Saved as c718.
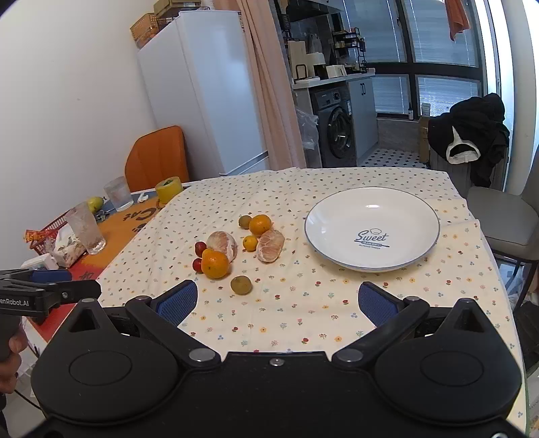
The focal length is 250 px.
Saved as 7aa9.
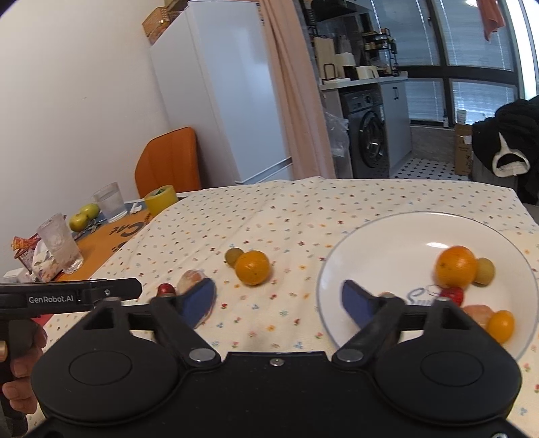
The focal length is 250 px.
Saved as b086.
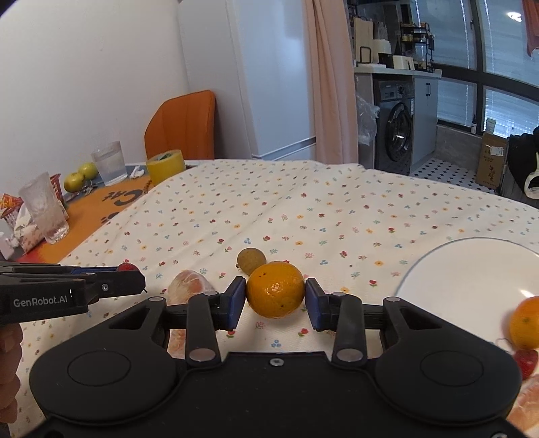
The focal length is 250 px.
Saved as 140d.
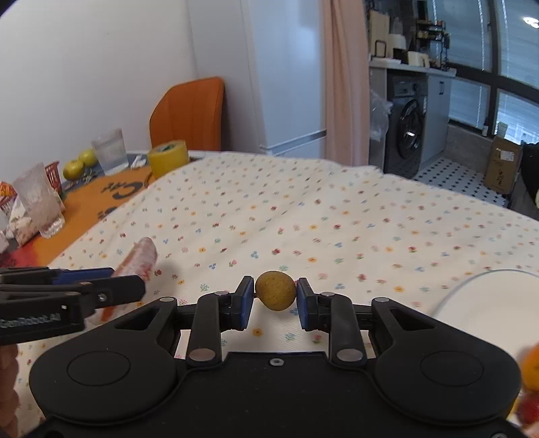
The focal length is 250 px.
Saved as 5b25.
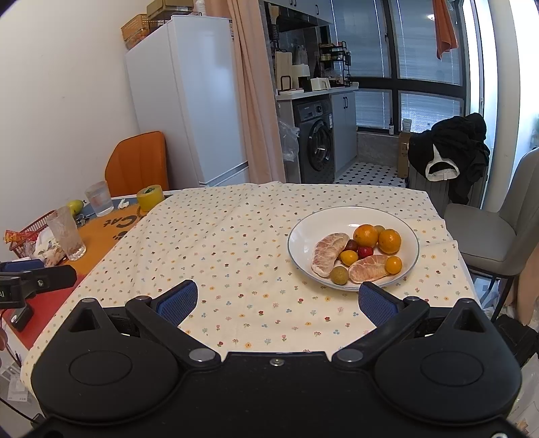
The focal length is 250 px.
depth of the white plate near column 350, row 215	45.6 centimeters
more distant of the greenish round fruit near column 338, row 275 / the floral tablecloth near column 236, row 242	The floral tablecloth
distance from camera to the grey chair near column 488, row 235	80.2 centimeters
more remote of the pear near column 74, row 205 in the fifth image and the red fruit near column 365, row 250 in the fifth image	The pear
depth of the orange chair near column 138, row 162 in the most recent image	118.8 centimeters
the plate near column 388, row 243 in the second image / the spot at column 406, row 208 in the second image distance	12.2 centimeters
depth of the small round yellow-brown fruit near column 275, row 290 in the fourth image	13.5 centimeters
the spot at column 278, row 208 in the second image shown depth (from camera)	42.9 centimeters
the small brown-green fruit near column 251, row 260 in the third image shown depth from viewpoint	22.4 centimeters
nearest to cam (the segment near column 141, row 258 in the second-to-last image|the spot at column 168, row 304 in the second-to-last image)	The spot at column 168, row 304 in the second-to-last image
